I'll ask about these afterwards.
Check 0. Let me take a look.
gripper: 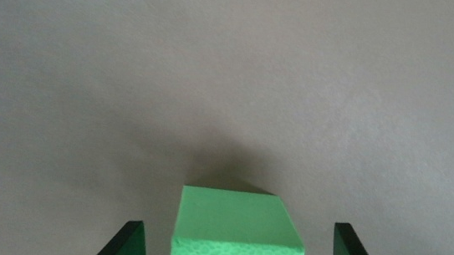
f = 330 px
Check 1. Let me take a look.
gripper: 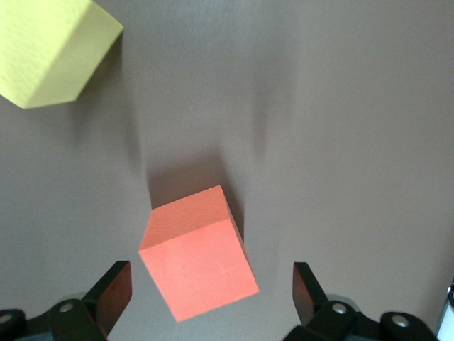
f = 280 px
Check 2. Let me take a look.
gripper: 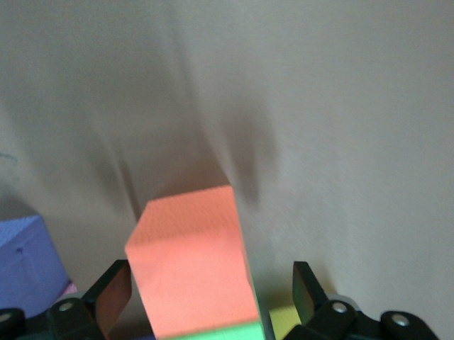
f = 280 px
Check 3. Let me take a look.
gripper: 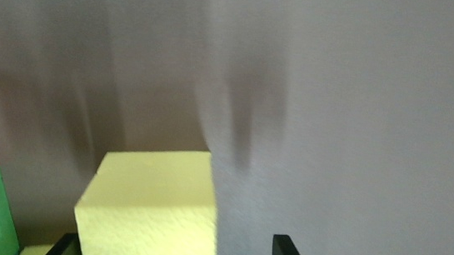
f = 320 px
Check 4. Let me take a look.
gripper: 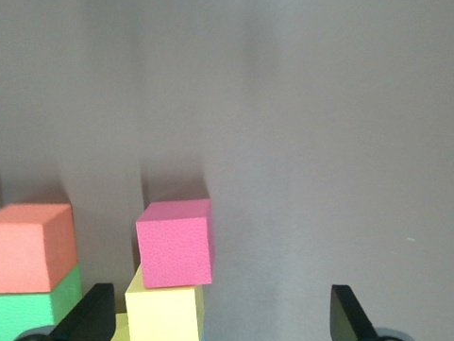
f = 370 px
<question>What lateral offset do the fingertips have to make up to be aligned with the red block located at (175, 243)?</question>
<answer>Left 4.6cm.</answer>
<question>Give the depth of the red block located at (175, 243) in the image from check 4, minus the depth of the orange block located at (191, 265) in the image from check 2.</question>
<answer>15.8cm.</answer>
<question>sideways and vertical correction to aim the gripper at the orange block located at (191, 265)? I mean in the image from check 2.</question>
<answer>Left 0.8cm / up 1.9cm.</answer>
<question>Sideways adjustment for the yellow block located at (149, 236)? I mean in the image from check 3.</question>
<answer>Left 0.9cm.</answer>
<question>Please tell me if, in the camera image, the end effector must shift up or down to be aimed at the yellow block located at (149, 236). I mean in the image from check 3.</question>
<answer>Up.</answer>
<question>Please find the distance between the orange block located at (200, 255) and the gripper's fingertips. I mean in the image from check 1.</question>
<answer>Around 1.6cm.</answer>
